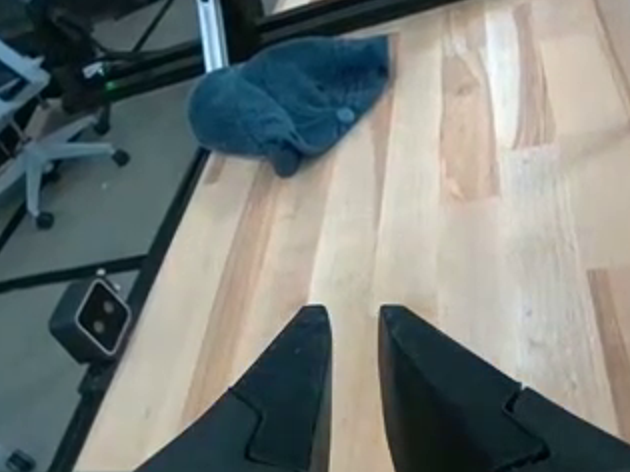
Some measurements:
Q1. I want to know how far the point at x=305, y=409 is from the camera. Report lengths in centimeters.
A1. 7.0

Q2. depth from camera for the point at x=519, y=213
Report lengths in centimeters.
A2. 43.5

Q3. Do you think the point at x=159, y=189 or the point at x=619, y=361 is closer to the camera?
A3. point at x=619, y=361

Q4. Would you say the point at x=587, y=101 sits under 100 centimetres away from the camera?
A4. Yes

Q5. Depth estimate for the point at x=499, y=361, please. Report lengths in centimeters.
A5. 35.8

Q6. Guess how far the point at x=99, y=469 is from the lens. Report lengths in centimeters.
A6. 40.6

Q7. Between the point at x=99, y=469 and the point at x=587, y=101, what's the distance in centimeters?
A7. 43.0

